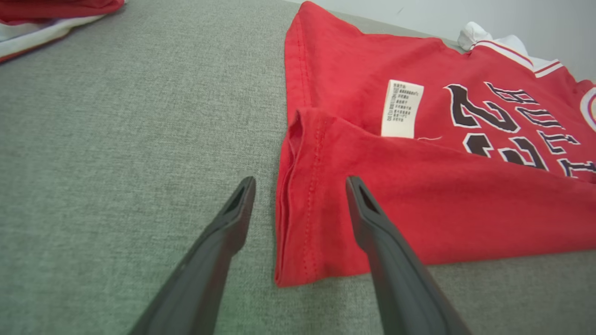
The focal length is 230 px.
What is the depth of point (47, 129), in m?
0.109
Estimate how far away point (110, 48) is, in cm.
15.2
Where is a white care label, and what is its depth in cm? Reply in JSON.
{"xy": [401, 110], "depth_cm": 12.9}
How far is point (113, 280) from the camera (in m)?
0.086
